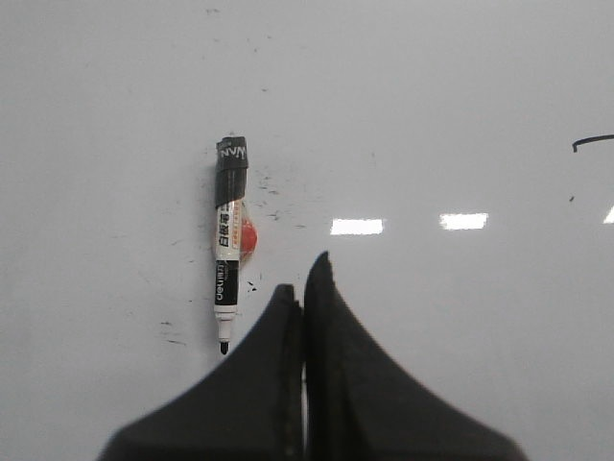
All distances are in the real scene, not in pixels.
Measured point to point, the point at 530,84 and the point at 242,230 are 232 millimetres apart.
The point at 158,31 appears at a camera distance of 327 millimetres.
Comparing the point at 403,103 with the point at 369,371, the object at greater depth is the point at 403,103.
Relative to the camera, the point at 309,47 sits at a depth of 334 millimetres.
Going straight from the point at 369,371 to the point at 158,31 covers 312 millimetres.
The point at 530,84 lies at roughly 344 millimetres from the camera.
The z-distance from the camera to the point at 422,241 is 332 millimetres.
